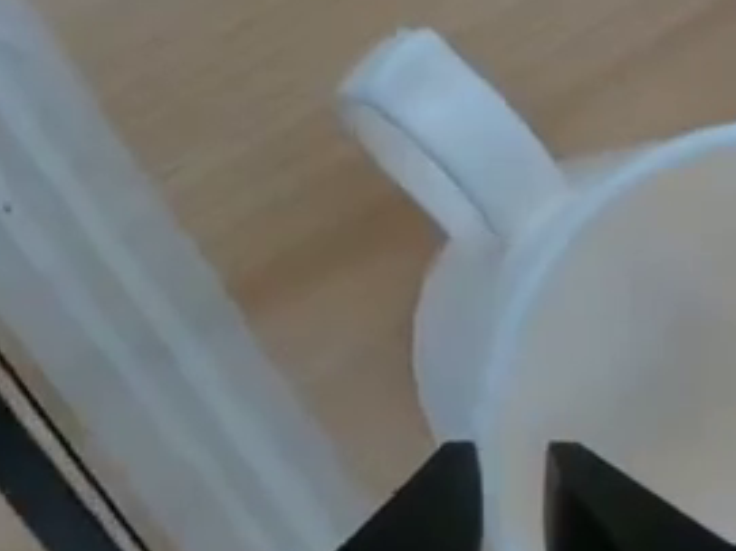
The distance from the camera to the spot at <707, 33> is 18.9 centimeters.
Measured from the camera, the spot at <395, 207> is 18.4 centimeters away.
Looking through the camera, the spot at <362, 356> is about 18.8 centimeters away.
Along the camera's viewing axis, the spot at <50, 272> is 18.3 centimeters out.
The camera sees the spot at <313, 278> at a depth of 18.5 centimeters.
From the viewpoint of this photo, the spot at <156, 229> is 18.2 centimeters away.
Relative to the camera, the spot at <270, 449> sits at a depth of 18.9 centimeters.
